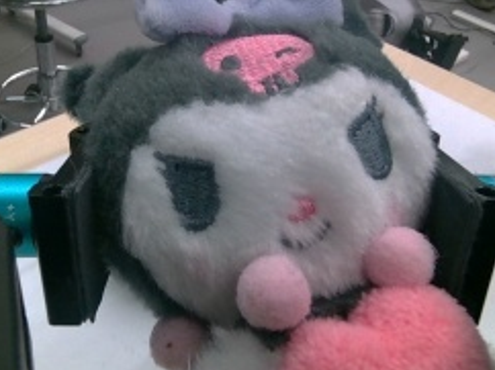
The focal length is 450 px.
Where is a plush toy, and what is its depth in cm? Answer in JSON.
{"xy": [260, 152], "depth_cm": 7.3}
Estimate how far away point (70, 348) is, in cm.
26.6
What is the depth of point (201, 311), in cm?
7.8
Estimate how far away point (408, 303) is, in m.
0.068
